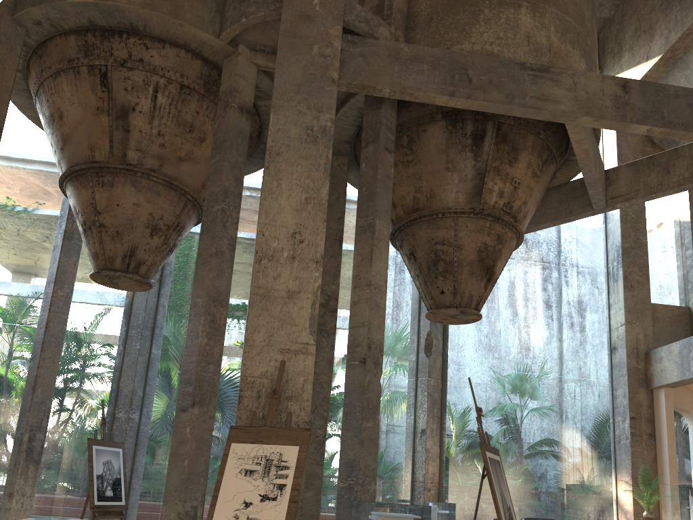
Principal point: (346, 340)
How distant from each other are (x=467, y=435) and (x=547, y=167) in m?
42.5

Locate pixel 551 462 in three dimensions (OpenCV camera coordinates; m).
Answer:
(17.55, 10.45, 50.83)

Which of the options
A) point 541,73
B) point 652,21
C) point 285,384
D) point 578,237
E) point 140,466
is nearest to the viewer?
point 285,384

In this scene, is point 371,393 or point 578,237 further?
point 578,237

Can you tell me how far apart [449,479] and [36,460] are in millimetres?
39421

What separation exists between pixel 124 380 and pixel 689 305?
35.8ft

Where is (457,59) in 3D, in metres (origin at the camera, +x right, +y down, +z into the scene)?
(1.35, -3.40, 7.19)

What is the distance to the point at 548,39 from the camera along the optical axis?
25.0 feet

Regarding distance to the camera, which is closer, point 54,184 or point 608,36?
point 608,36

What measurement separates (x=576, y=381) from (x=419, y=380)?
148 ft

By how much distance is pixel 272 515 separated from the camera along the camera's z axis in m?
4.26

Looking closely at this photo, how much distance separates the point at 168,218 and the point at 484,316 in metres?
45.5

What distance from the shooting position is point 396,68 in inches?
278

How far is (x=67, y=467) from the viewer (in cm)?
3441

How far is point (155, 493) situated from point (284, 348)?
33.9m

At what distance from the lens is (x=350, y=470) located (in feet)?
21.4

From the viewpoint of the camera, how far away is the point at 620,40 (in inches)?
498

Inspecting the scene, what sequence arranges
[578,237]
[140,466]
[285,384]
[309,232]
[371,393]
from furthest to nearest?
[578,237]
[140,466]
[371,393]
[309,232]
[285,384]

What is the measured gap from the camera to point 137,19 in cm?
707

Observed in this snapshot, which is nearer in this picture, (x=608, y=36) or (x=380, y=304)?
(x=380, y=304)

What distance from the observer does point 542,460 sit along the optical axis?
165 feet

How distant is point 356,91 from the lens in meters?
7.06

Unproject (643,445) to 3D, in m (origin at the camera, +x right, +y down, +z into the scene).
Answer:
(5.47, 1.94, 10.94)
